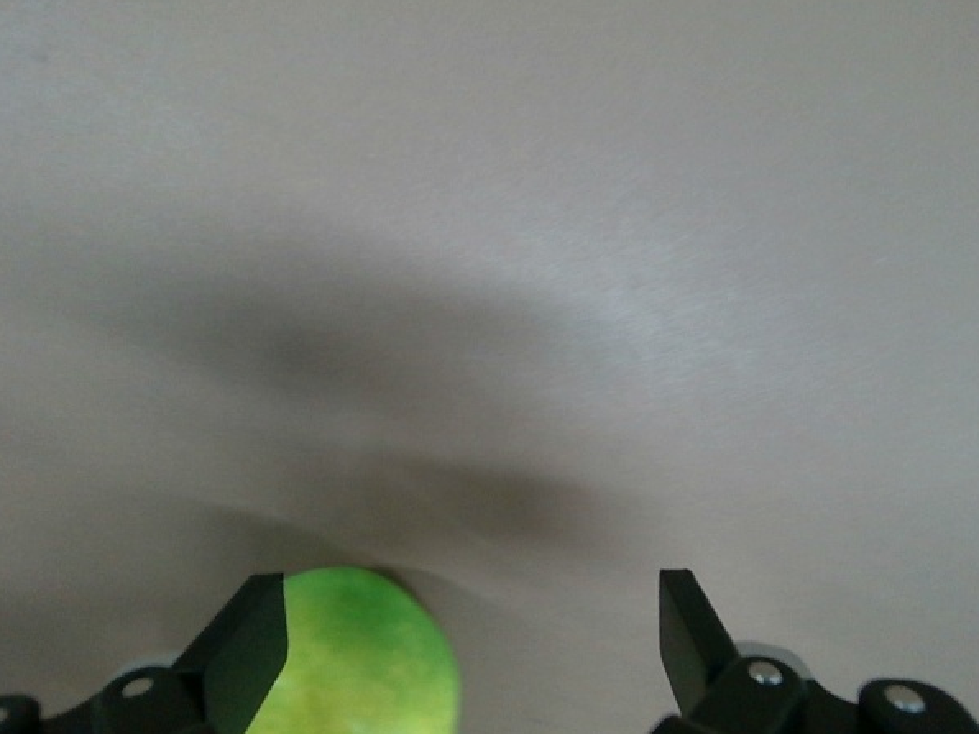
**Question:** Give the fingertip-relative position of the green apple seen at (370, 677), gripper frame. Measure in cm. Reply in plain English.
**Answer:** 2.9 centimetres to the left, 3.0 centimetres down and 0.6 centimetres forward to reach the green apple seen at (370, 677).

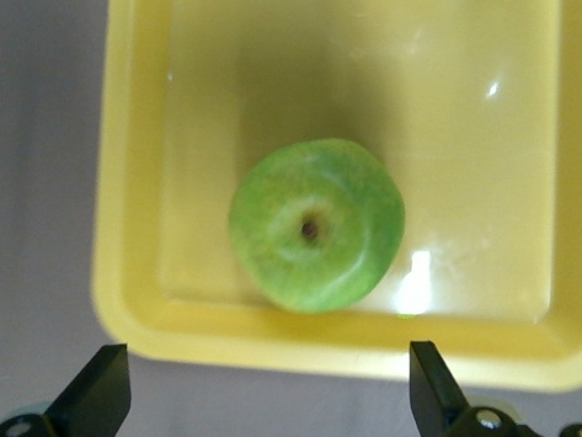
**Question:** Give the fingertip-relative position of the green apple seen at (318, 209), gripper frame. Measure in cm. Reply in plain English.
**Answer:** 1.8 centimetres to the right, 4.3 centimetres up and 3.3 centimetres forward to reach the green apple seen at (318, 209).

